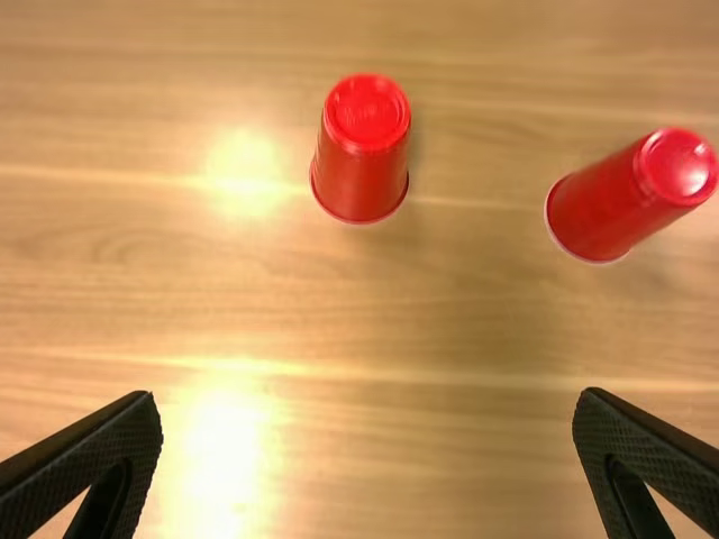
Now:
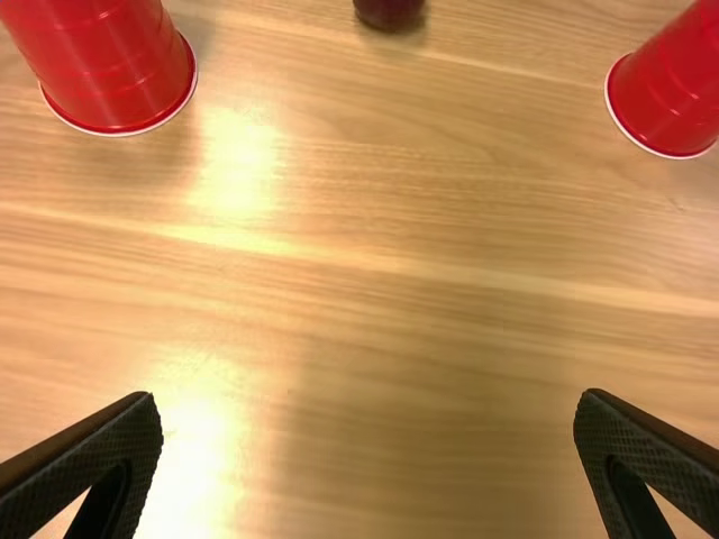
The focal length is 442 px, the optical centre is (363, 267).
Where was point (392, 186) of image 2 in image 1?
[380, 314]
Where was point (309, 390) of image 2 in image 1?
[331, 472]
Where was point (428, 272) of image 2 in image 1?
[410, 378]
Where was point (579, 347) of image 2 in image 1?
[522, 425]
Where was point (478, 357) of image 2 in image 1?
[448, 439]
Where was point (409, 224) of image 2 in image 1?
[394, 342]
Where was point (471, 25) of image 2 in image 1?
[436, 167]
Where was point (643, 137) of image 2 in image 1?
[573, 250]
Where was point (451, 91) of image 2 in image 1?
[422, 228]
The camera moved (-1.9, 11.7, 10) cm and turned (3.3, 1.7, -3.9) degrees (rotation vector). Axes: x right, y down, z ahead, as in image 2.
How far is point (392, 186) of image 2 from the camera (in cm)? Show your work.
Match in image 1: (380, 314)
Lens distortion: small
Without the rotation = (380, 314) rotated by (-3.3, -1.7, 3.9) degrees = (363, 340)
Shift in y = 340 - 186 = 154 px
Pixels from centre = 340 - 267 = 73 px
Depth = (focal length · move down - pixels from centre · move ahead) / shift = (442 · 11.7 - 73 · 10) / 154 = (5171.4 - 730) / 154 = 4441.4 / 154 = 28.8 cm
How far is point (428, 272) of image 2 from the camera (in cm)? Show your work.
Match in image 1: (410, 378)
Lens distortion: small
Without the rotation = (410, 378) rotated by (-3.3, -1.7, 3.9) degrees = (389, 408)
Shift in y = 408 - 272 = 136 px
Pixels from centre = 408 - 267 = 141 px
Depth = (focal length · move down - pixels from centre · move ahead) / shift = (442 · 11.7 - 141 · 10) / 136 = (5171.4 - 1410) / 136 = 3761.4 / 136 = 27.7 cm
